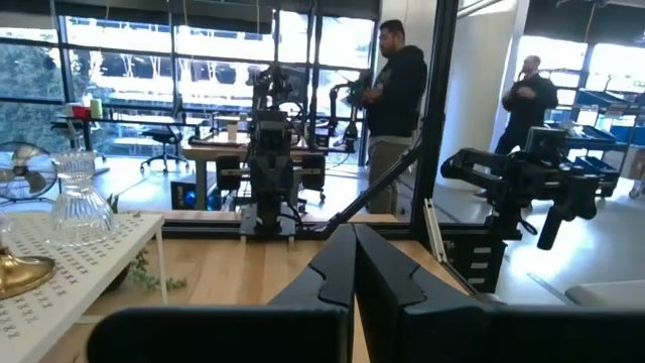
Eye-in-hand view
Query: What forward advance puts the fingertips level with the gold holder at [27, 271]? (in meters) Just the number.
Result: 0.132
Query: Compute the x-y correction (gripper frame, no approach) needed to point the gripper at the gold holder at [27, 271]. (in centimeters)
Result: left by 25.9 and down by 10.5
